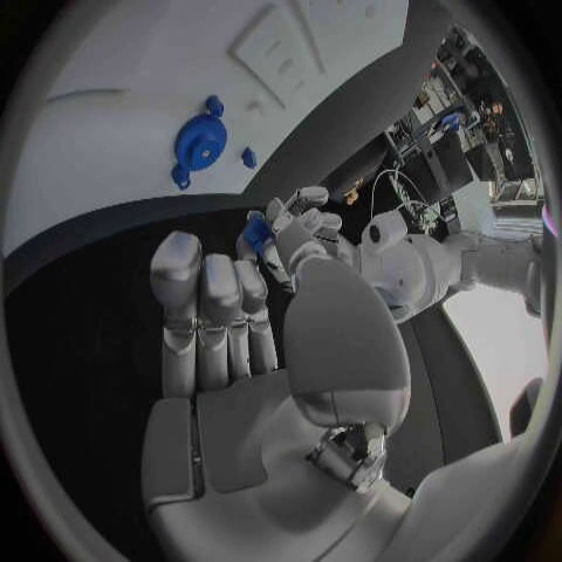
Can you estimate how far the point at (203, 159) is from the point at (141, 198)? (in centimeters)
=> Around 8.9 cm.
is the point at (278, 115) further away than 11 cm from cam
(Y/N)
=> Y
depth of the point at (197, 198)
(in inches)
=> The camera is 9.2 in from the point at (197, 198).
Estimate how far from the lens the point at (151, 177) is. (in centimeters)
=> It's roughly 13.1 cm from the lens.
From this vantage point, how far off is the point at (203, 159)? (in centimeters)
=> 14.5 cm.
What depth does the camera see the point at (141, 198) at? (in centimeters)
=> It's about 14.1 cm away.
